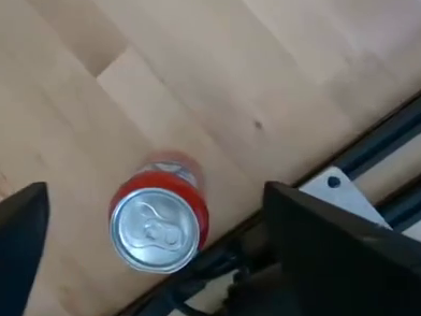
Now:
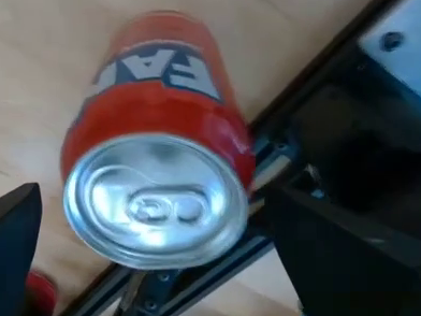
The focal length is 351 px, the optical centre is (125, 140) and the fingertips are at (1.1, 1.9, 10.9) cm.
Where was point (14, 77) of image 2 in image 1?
[72, 163]
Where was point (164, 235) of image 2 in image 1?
[154, 252]
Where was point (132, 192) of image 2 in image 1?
[149, 216]
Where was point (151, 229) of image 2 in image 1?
[149, 244]
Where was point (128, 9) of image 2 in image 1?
[157, 144]
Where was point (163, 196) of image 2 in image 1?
[162, 225]
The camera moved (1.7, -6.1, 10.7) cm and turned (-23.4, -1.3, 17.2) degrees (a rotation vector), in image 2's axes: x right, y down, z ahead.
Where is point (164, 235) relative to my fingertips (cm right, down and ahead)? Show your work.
Match in image 1: (154, 252)
Lens distortion: small
Corrected for the turn = (154, 252) rotated by (23.4, 1.3, -17.2) degrees = (170, 93)
Parallax in y = 93 − 235 = -142 px
Pixels from centre = 93 − 140 = -47 px
Depth = (focal length × move down − pixels from centre × move ahead) / parallax = (351 × (-6.1) − (-47) × 10.7) / (-142) = (-2141.1 − (-502.9)) / (-142) = -1638.2 / (-142) = 11.5 cm
Right of the camera = (x − centre x) × depth / focal length = (164 − 125) × 11.5 / 351 = 1.3 cm
Down from the camera = (y − centre y) × depth / focal length = (235 − 140) × 11.5 / 351 = 3.1 cm
Offset = (right, down, depth) − fingertips = (1.3, 3.1, 11.5) − (1.1, 1.9, 10.9) = (0.2, 1.2, 0.6) cm
Between the fingers? maybe
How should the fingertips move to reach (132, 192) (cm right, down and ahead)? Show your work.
Match in image 1: (149, 216)
Lens distortion: small
Corrected for the turn = (149, 216) rotated by (23.4, 1.3, -17.2) degrees = (157, 61)
Parallax in y = 61 − 192 = -131 px
Pixels from centre = 61 − 140 = -79 px
Depth = (focal length × move down − pixels from centre × move ahead) / parallax = (351 × (-6.1) − (-79) × 10.7) / (-131) = (-2141.1 − (-845.3)) / (-131) = -1295.8 / (-131) = 9.9 cm
Right of the camera = (x − centre x) × depth / focal length = (132 − 125) × 9.9 / 351 = 0.2 cm
Down from the camera = (y − centre y) × depth / focal length = (192 − 140) × 9.9 / 351 = 1.5 cm
Offset = (right, down, depth) − fingertips = (0.2, 1.5, 9.9) − (1.1, 1.9, 10.9) = (-0.9, -0.4, -1.0) cm
Between the fingers? yes
